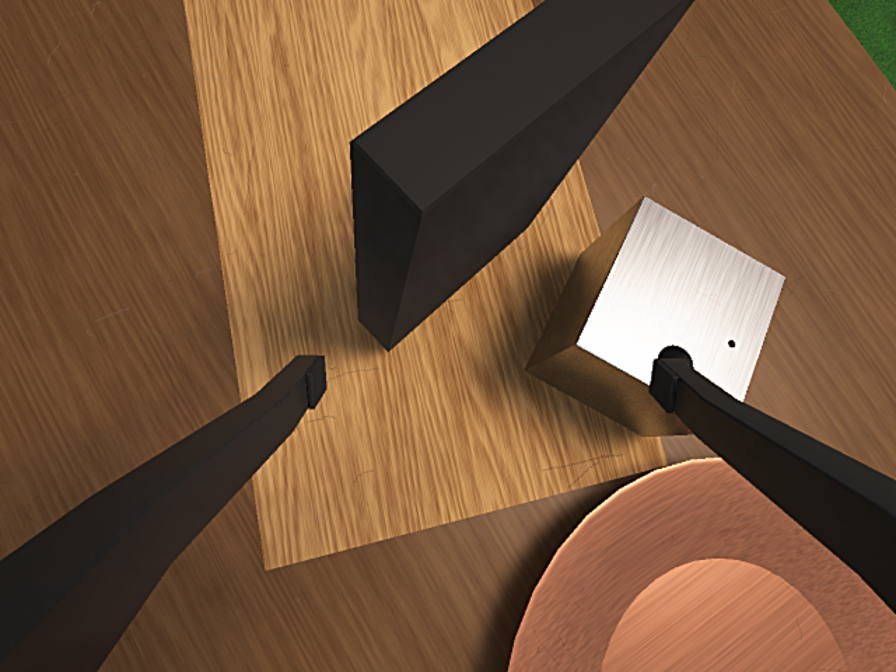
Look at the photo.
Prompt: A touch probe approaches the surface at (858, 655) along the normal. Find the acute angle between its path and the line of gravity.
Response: 17 deg

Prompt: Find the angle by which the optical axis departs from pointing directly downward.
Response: 16 deg

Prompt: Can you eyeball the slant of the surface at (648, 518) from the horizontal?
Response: 21 deg

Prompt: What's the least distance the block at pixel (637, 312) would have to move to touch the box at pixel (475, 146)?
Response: 4 centimetres

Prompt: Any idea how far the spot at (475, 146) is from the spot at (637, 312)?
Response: 14 centimetres

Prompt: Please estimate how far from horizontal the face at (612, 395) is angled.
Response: 90 deg

